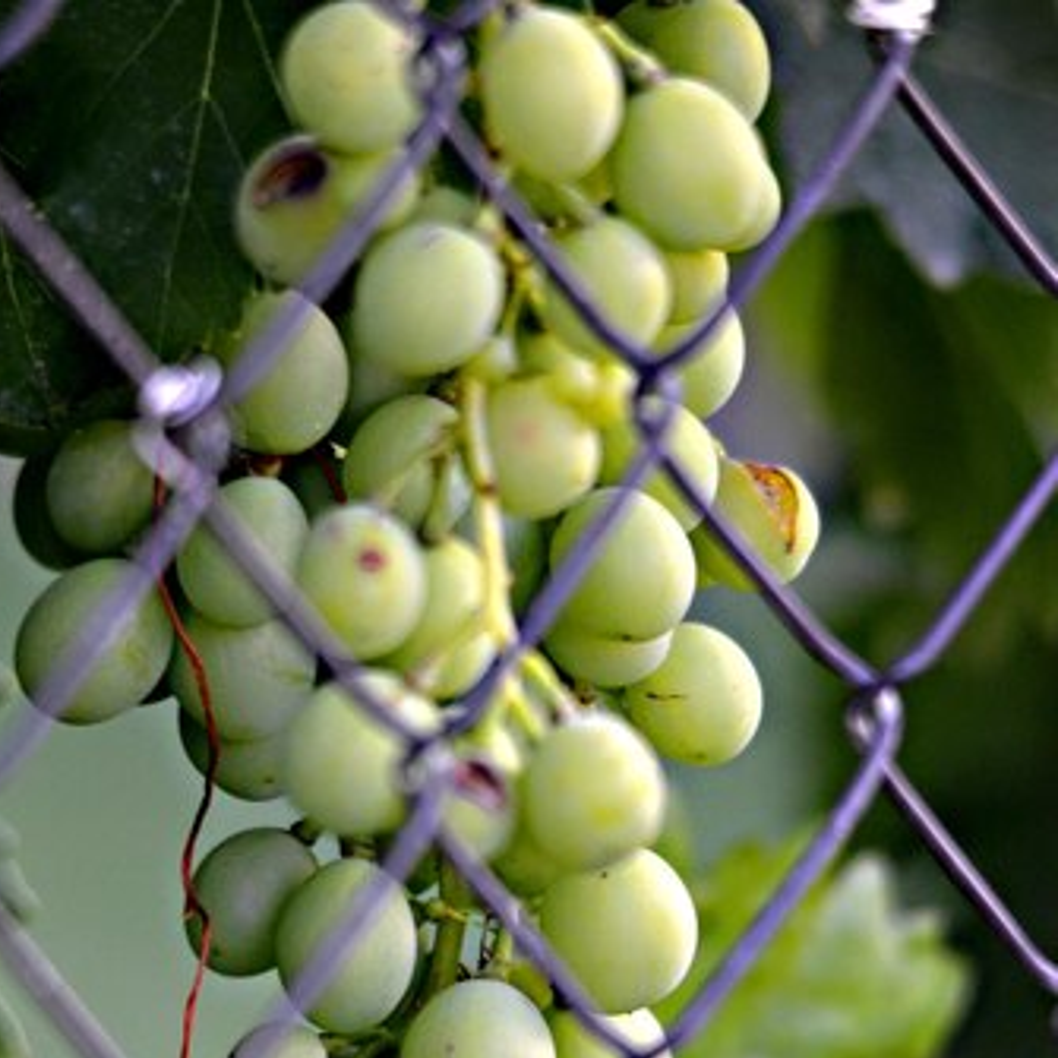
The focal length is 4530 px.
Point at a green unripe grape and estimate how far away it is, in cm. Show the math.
Location: (361, 955)
Endpoints: (339, 860), (358, 1031)
Size in pixels = √((358 − 339)² + (1031 − 860)²) = 172 px
Real size ≈ 1.6 cm
Distance from the camera = focal length × real size ÷ size in pixels = 4530 × 1.6 ÷ 172 = 42.1 cm
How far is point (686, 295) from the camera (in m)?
0.425
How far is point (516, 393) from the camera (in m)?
0.403
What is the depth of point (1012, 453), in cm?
63.5
